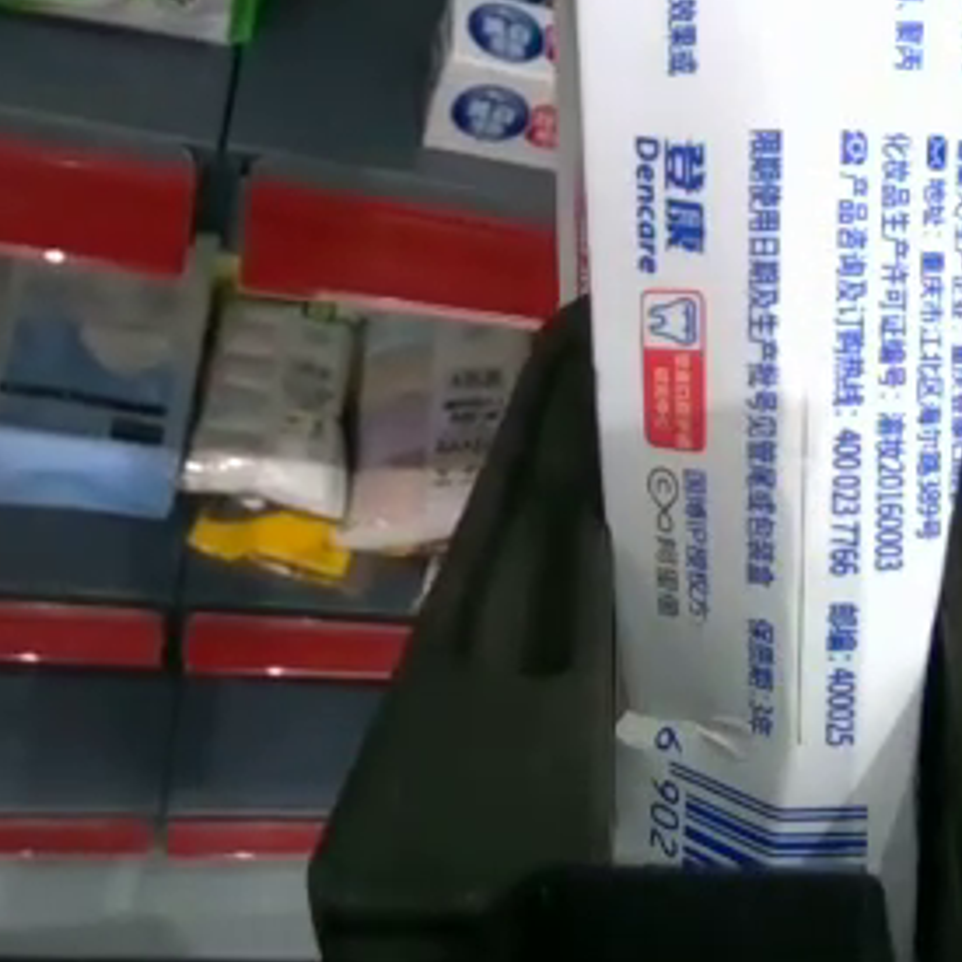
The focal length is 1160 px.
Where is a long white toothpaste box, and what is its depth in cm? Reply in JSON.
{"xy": [491, 106], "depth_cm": 39.6}
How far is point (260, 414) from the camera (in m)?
0.750
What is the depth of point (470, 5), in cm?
39.0
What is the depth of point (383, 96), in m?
0.417
